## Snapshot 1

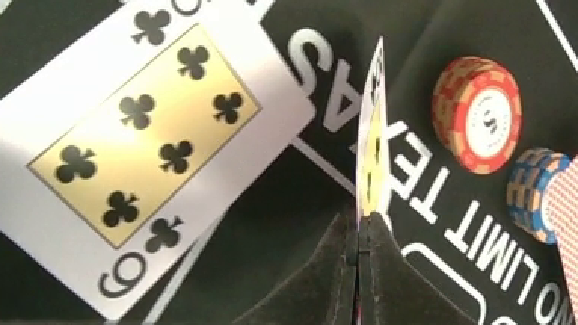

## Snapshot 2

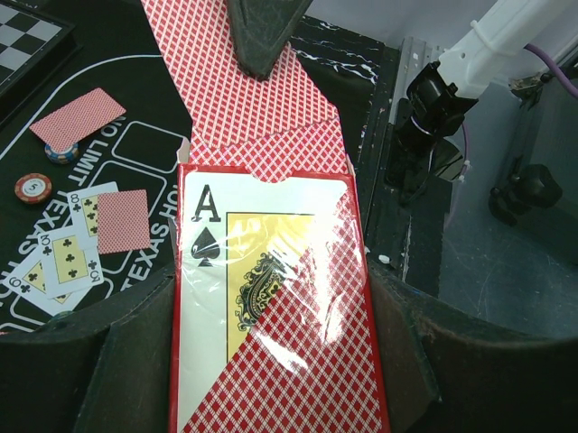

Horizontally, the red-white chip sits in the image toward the left.
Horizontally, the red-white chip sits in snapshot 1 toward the right.
